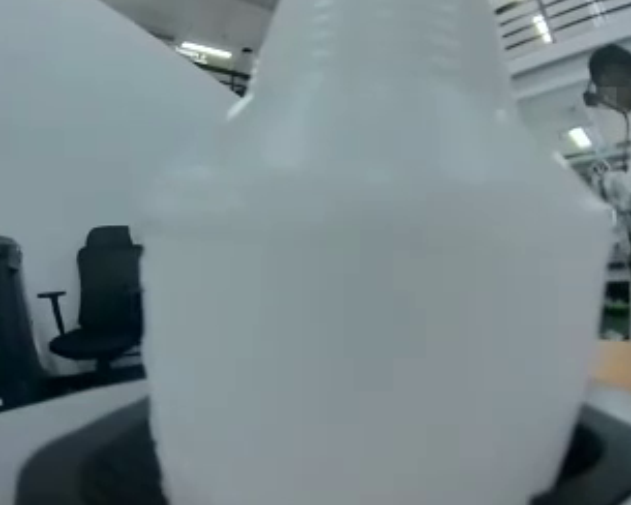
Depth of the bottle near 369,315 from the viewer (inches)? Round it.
3 inches
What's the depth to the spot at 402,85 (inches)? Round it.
3 inches
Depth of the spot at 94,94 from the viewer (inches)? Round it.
70 inches
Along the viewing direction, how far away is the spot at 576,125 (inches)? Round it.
121 inches
